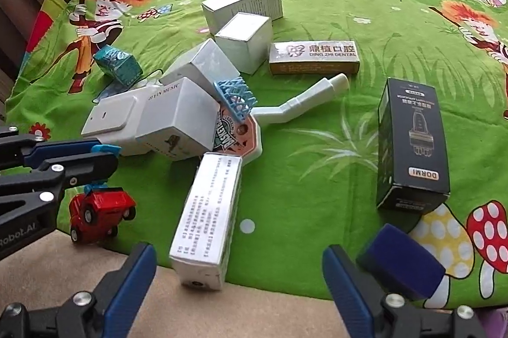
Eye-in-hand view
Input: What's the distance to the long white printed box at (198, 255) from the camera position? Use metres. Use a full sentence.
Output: The long white printed box at (198, 255) appears at a camera distance of 0.112 m.
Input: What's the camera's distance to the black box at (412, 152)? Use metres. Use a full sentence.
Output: From the viewpoint of this photo, the black box at (412, 152) is 0.128 m away.
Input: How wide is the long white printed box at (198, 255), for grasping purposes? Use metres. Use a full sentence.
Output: Measured across, the long white printed box at (198, 255) comes to 0.026 m.
